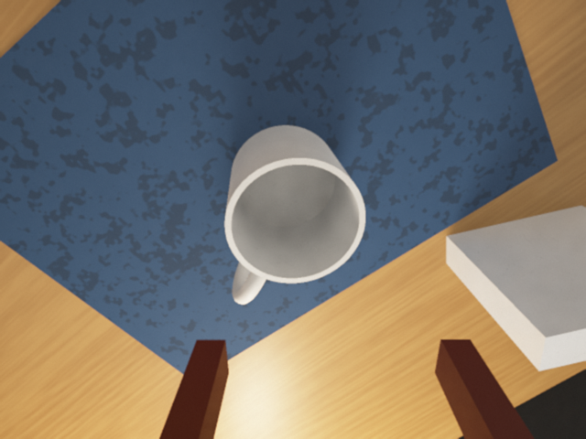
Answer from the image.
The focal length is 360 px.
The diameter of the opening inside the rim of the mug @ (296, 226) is 65 millimeters.
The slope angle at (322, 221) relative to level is 90°.
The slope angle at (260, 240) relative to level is 90°.
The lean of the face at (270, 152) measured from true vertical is 0°.
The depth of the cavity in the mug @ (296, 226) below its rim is 59 millimeters.
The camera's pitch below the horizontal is 62°.
